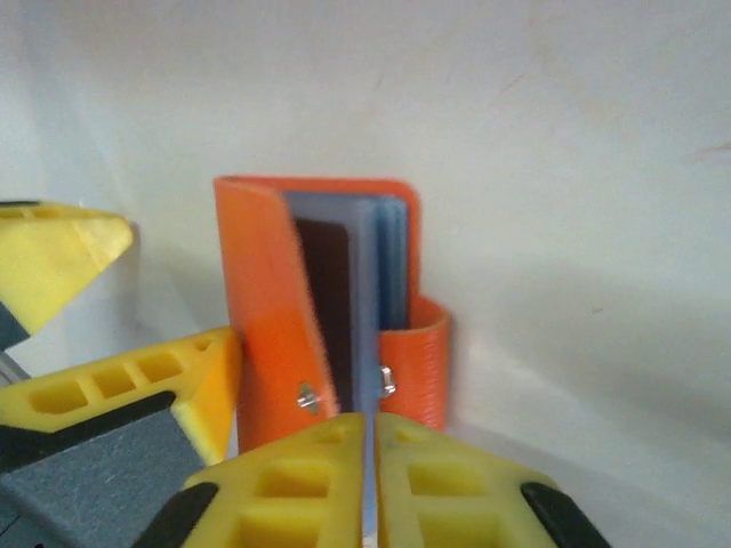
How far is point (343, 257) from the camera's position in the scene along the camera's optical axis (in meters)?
0.113

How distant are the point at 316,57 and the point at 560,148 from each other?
0.072 m

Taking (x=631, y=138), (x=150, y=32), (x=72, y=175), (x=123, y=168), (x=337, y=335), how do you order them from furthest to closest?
(x=72, y=175), (x=123, y=168), (x=150, y=32), (x=337, y=335), (x=631, y=138)

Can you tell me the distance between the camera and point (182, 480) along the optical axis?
11.7cm

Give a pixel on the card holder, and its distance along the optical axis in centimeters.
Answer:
(258, 285), 13.3 centimeters

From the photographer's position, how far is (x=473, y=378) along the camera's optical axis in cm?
11.8

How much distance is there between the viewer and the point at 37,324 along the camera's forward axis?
0.194 meters

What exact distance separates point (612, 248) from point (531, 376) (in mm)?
36

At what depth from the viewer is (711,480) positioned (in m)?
0.090

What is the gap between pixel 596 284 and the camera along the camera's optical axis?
0.311 ft

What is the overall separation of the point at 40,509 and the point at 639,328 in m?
0.129

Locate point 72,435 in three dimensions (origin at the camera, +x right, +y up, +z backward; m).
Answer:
(-0.062, -0.034, -0.094)

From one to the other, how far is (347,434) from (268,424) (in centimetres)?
7.4

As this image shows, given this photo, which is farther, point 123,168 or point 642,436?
point 123,168

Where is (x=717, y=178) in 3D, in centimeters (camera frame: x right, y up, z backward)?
(6.3, 1.7, -7.9)

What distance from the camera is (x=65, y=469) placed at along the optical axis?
92mm

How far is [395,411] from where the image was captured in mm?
117

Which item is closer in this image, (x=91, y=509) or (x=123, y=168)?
(x=91, y=509)
